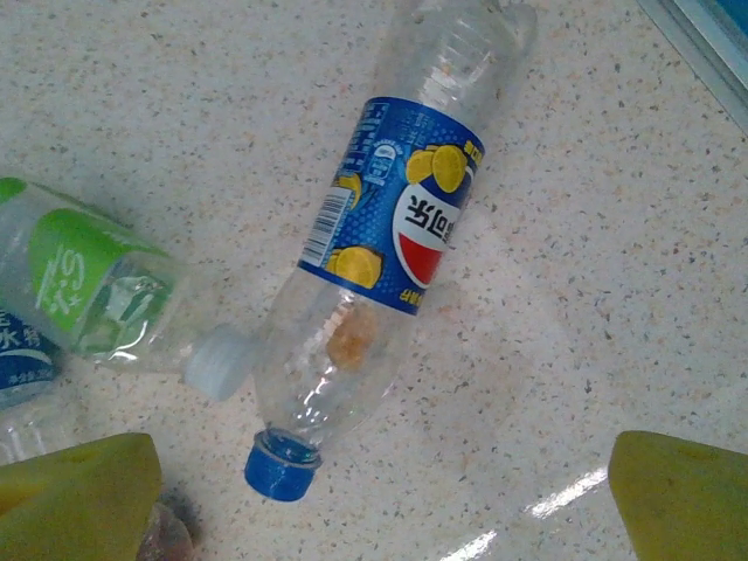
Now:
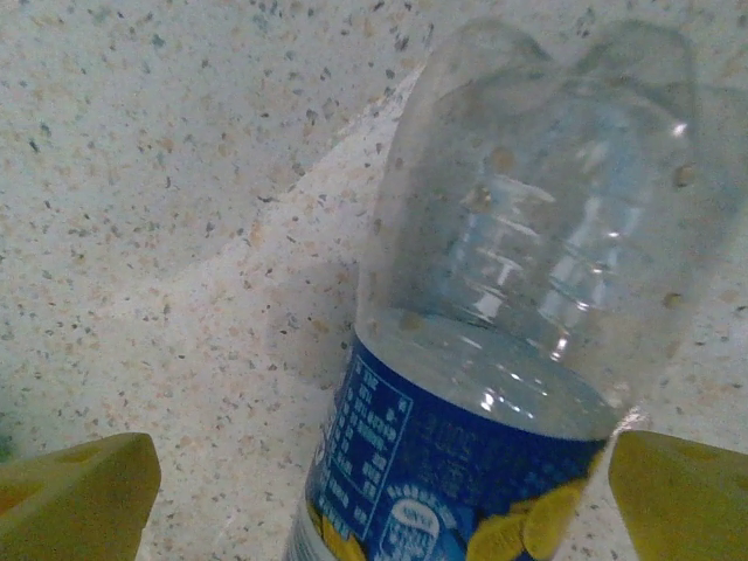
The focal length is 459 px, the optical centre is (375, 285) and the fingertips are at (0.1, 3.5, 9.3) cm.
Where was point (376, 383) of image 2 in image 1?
[374, 106]
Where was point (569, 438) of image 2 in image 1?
[454, 119]
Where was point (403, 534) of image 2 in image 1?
[379, 162]
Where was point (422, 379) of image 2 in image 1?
[393, 94]
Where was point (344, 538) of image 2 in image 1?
[350, 176]
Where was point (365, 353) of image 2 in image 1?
[370, 100]
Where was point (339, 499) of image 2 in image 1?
[350, 163]
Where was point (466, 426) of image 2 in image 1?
[410, 107]
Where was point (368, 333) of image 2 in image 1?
[372, 94]
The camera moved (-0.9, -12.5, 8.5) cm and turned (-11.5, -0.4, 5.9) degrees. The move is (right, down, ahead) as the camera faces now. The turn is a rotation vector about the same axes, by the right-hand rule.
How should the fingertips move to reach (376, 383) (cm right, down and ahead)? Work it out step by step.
Match in image 1: (374, 106)
Lens distortion: small
With the camera's turn undone = (374, 106) rotated by (11.5, 0.4, -5.9) degrees = (352, -10)
Shift in y = -10 − 383 = -393 px
Pixels from centre = -10 − 285 = -295 px
Depth = (focal length × move down − pixels from centre × move ahead) / shift = (459 × (-12.5) − (-295) × 8.5) / (-393) = (-5737.5 − (-2507.5)) / (-393) = -3230 / (-393) = 8.2 cm
Right of the camera = (x − centre x) × depth / focal length = (376 − 375) × 8.2 / 459 = 0.0 cm
Down from the camera = (y − centre y) × depth / focal length = (383 − 285) × 8.2 / 459 = 1.8 cm
From the fingertips = (right, down, depth) − fingertips = (0.0, 1.8, 8.2) − (0.1, 3.5, 9.3) = (-0.1, -1.7, -1.1) cm
Is that point where the fingertips would close? no
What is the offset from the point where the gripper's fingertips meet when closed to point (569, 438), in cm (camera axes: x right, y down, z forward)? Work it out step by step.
Match in image 1: (454, 119)
Lens distortion: small
With the camera's turn undone = (454, 119) rotated by (11.5, 0.4, -5.9) degrees = (441, -4)
Shift in y = -4 − 438 = -442 px
Pixels from centre = -4 − 285 = -289 px
Depth = (focal length × move down − pixels from centre × move ahead) / shift = (459 × (-12.5) − (-289) × 8.5) / (-442) = (-5737.5 − (-2456.5)) / (-442) = -3281 / (-442) = 7.4 cm
Right of the camera = (x − centre x) × depth / focal length = (569 − 375) × 7.4 / 459 = 3.1 cm
Down from the camera = (y − centre y) × depth / focal length = (438 − 285) × 7.4 / 459 = 2.5 cm
From the fingertips = (right, down, depth) − fingertips = (3.1, 2.5, 7.4) − (0.1, 3.5, 9.3) = (3.0, -1.0, -1.9) cm
Is that point where the fingertips would close? maybe
